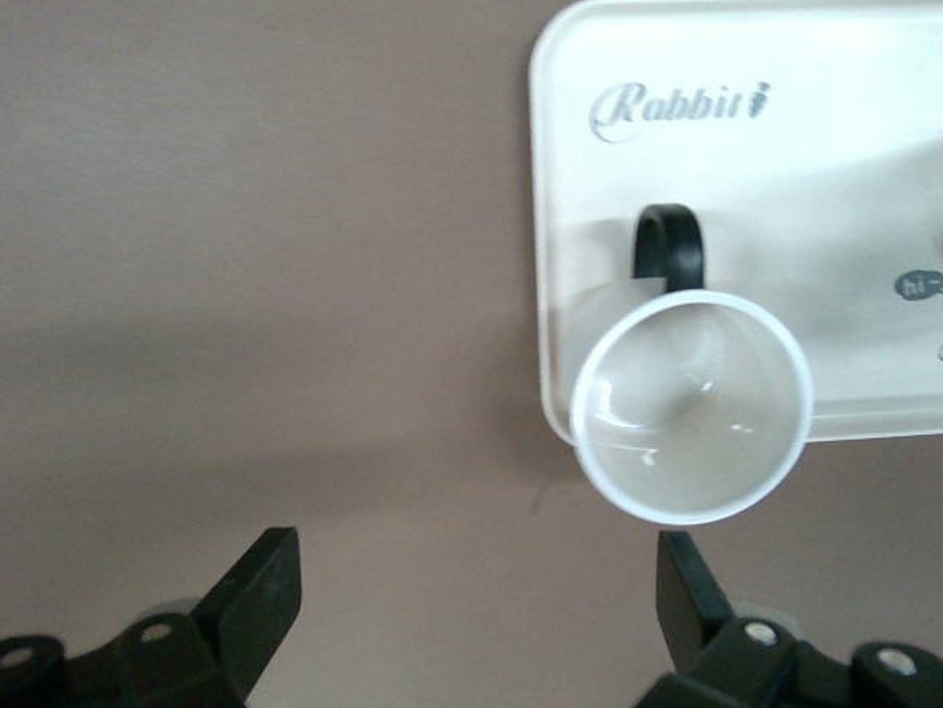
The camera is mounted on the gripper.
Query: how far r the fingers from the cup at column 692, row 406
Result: About 7.8 inches from the cup at column 692, row 406.
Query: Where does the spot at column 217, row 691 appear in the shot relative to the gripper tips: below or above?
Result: The spot at column 217, row 691 appears below the gripper tips in the shot.
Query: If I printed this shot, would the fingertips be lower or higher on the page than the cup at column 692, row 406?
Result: In the shot, the fingertips appear lower than the cup at column 692, row 406.
